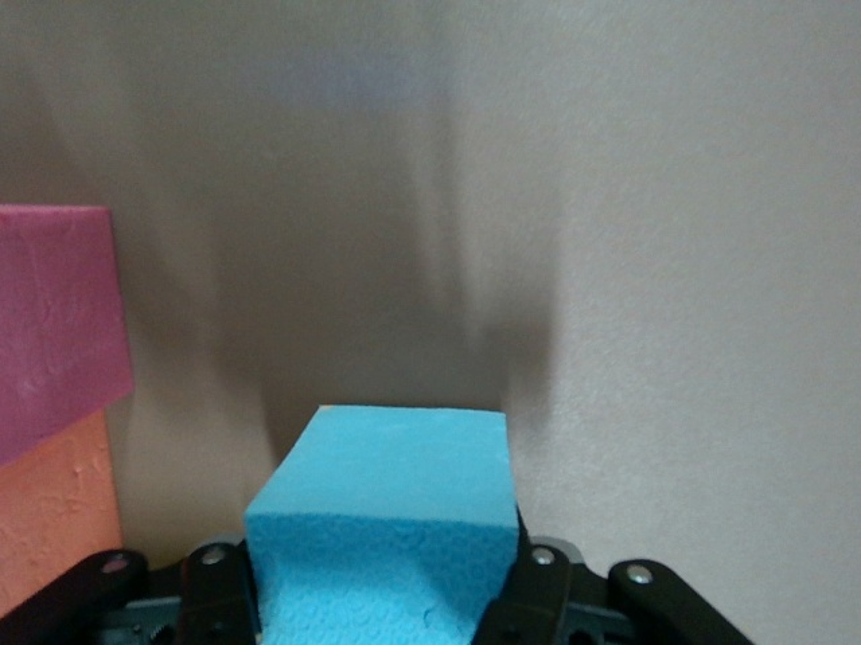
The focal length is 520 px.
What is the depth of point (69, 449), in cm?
15.6
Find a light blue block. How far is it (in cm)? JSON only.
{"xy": [381, 527], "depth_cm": 10.8}
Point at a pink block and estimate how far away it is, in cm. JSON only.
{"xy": [63, 346], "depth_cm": 13.9}
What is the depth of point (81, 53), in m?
0.15
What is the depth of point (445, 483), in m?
0.12
